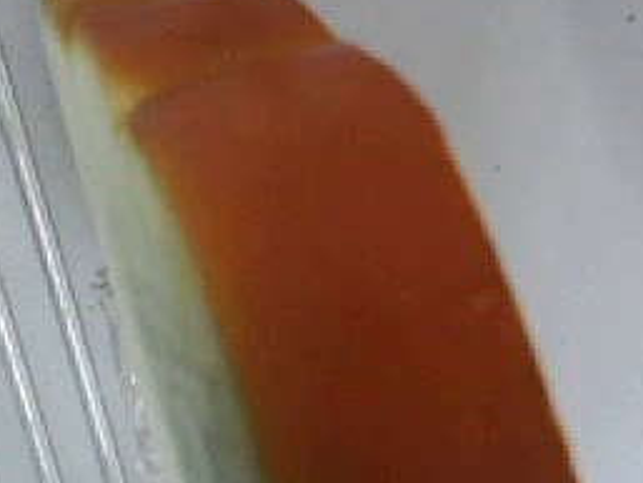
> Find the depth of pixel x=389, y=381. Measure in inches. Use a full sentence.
The estimated depth of pixel x=389, y=381 from the camera is 2.8 inches.
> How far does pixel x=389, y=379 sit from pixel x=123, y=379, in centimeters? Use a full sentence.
distance from pixel x=123, y=379 to pixel x=389, y=379 is roughly 14.6 centimeters
